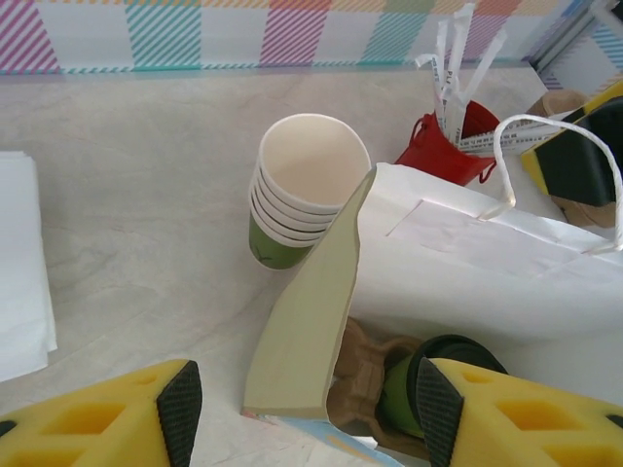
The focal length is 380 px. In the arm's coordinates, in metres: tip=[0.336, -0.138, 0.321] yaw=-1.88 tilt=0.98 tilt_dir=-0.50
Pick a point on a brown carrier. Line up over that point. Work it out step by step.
Brown carrier: pixel (365, 365)
Where the gripper would land: (219, 425)
Error right in the image ≈ 0.128 m
Error up in the image ≈ 0.052 m
Image right, in the arm's axes = (cos(yaw), sin(yaw)) = (cos(-1.88), sin(-1.88)) = (-0.304, -0.953)
Image up, in the arm's axes = (-sin(yaw), cos(yaw)) = (0.953, -0.304)
Move = error right × image right + error up × image up = 0.128 × (-0.304, -0.953) + 0.052 × (0.953, -0.304) = (0.011, -0.138) m
New position = tip + move = (0.336, -0.138) + (0.011, -0.138) = (0.347, -0.276) m
Length of the move = √(0.011² + (-0.138)²) = 0.138 m
Already lined up (within 0.02 m)? 0.138 ≥ 0.02, so no
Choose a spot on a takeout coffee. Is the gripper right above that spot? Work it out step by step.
Takeout coffee: pixel (398, 397)
Where the gripper would land: (219, 425)
Error right in the image ≈ 0.138 m
Error up in the image ≈ 0.019 m
Image right, in the arm's axes = (cos(yaw), sin(yaw)) = (cos(-1.88), sin(-1.88)) = (-0.304, -0.953)
Image up, in the arm's axes = (-sin(yaw), cos(yaw)) = (0.953, -0.304)
Move = error right × image right + error up × image up = 0.138 × (-0.304, -0.953) + 0.019 × (0.953, -0.304) = (-0.024, -0.137) m
New position = tip + move = (0.336, -0.138) + (-0.024, -0.137) = (0.312, -0.275) m
Length of the move = √((-0.024)² + (-0.137)²) = 0.139 m
Lined up (within 0.02 m)? 0.139 ≥ 0.02, so no
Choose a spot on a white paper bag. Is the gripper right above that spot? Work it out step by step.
White paper bag: pixel (477, 272)
Where the gripper would land: (219, 425)
Error right in the image ≈ 0.140 m
Error up in the image ≈ 0.081 m
Image right, in the arm's axes = (cos(yaw), sin(yaw)) = (cos(-1.88), sin(-1.88)) = (-0.304, -0.953)
Image up, in the arm's axes = (-sin(yaw), cos(yaw)) = (0.953, -0.304)
Move = error right × image right + error up × image up = 0.140 × (-0.304, -0.953) + 0.081 × (0.953, -0.304) = (0.035, -0.158) m
New position = tip + move = (0.336, -0.138) + (0.035, -0.158) = (0.371, -0.296) m
Length of the move = √(0.035² + (-0.158)²) = 0.162 m
Lined up (within 0.02 m)? 0.162 ≥ 0.02, so no
